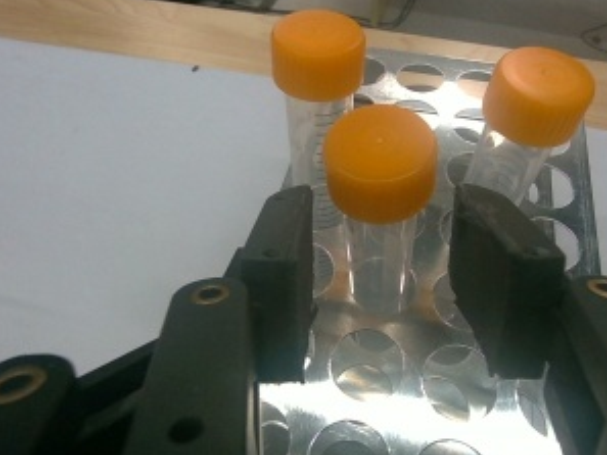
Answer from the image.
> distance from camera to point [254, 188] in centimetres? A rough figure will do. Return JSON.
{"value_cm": 24}
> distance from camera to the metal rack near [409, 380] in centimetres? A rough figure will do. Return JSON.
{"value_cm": 11}
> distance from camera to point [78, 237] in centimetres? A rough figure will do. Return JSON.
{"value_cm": 23}
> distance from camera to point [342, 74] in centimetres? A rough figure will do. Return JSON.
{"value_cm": 9}
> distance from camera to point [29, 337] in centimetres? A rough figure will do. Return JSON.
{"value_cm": 20}
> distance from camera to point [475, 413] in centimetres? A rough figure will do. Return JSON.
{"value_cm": 10}
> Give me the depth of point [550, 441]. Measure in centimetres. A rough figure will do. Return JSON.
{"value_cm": 10}
